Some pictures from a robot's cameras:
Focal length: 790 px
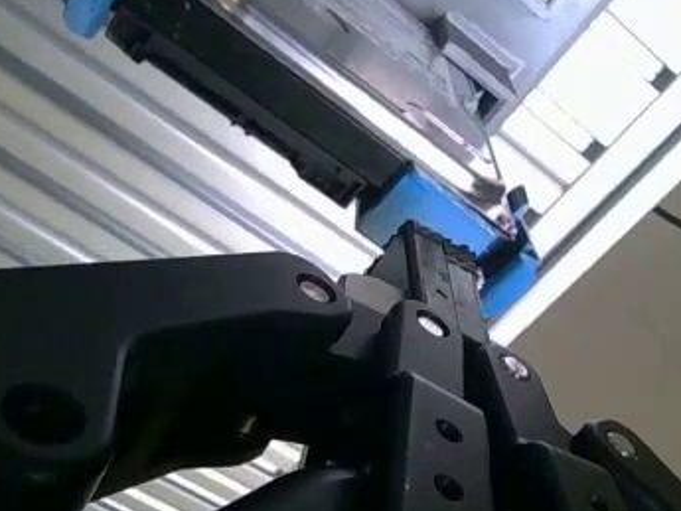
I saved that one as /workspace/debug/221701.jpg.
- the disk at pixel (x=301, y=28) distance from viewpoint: 17.4 cm.
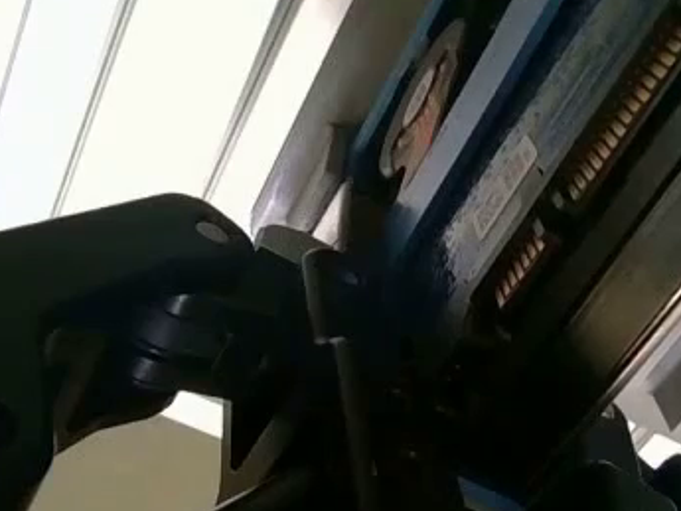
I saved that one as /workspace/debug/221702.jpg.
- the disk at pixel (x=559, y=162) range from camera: 10.6 cm.
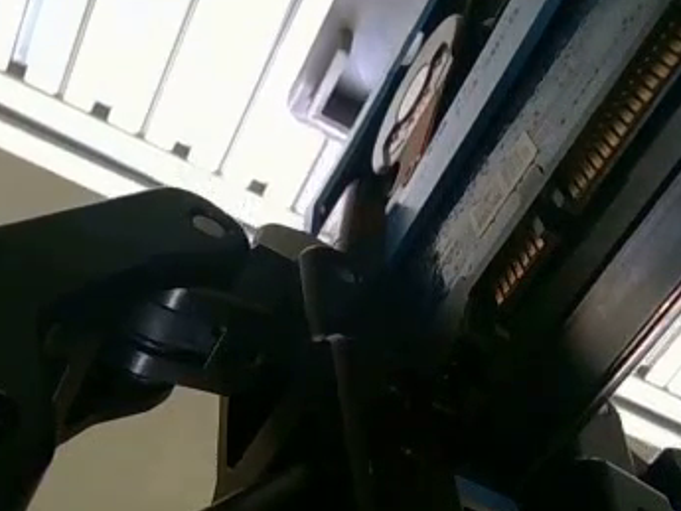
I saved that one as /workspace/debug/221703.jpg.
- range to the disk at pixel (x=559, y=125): 11.0 cm.
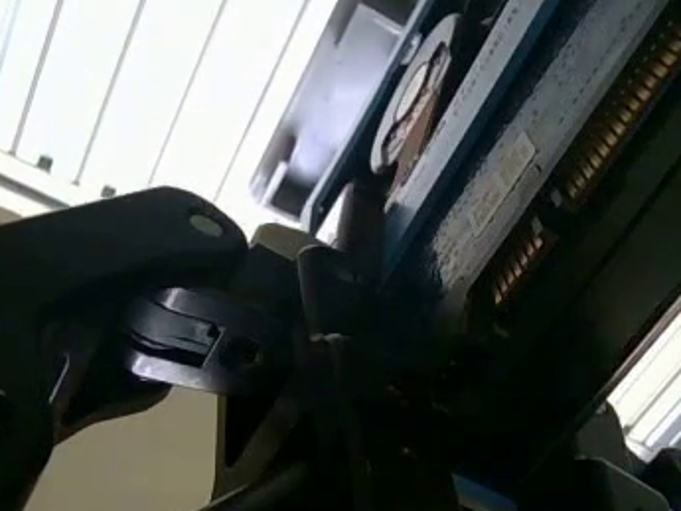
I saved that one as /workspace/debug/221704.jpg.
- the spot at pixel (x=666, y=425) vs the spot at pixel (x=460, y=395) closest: The spot at pixel (x=460, y=395).
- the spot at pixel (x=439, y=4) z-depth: 18.3 cm.
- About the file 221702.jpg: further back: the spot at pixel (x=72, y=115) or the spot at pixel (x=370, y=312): The spot at pixel (x=72, y=115).
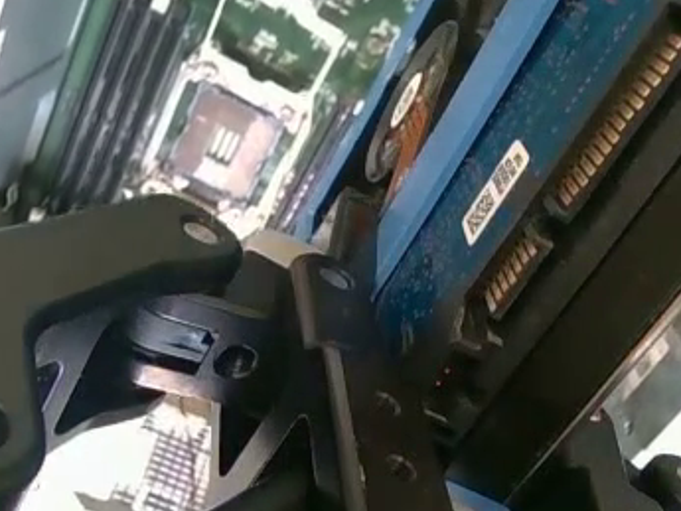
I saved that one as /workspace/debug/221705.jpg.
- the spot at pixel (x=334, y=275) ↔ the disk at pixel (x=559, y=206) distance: 3.6 cm.
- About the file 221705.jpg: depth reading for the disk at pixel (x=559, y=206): 9.7 cm.
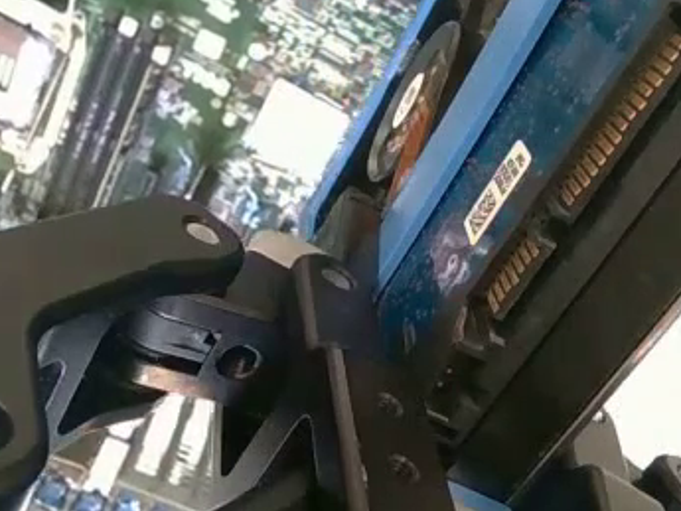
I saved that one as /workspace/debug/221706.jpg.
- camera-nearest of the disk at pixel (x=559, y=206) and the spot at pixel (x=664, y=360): The disk at pixel (x=559, y=206).
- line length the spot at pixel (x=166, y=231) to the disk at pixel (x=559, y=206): 5.1 cm.
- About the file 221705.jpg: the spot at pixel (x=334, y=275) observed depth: 11.7 cm.
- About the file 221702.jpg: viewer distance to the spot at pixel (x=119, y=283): 9.6 cm.
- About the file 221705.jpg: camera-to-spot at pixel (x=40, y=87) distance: 43.0 cm.
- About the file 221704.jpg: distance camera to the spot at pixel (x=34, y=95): 47.3 cm.
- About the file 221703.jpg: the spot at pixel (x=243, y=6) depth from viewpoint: 35.3 cm.
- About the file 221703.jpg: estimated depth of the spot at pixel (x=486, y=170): 12.6 cm.
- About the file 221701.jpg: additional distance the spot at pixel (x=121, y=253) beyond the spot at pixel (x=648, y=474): 25.9 cm.
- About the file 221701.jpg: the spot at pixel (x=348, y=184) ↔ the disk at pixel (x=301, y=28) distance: 3.5 cm.
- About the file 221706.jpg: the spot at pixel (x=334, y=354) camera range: 9.7 cm.
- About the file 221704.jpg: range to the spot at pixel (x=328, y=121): 45.6 cm.
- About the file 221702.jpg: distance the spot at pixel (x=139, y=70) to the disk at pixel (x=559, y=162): 15.6 cm.
